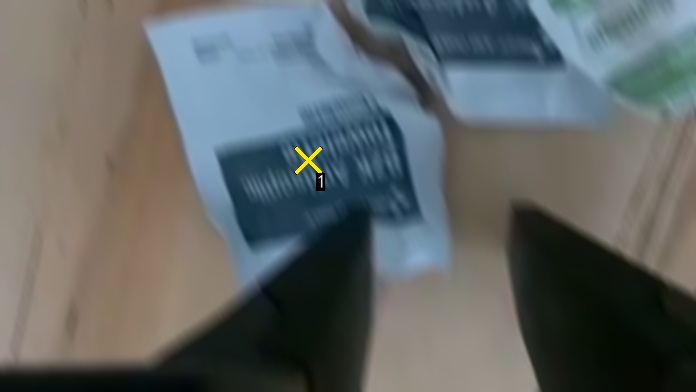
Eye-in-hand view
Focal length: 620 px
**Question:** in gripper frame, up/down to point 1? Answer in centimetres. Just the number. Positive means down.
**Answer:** -1.0

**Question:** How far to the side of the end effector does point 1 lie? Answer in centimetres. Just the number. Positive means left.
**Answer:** 2.5

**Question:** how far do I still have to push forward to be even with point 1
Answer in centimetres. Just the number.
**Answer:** 0.7

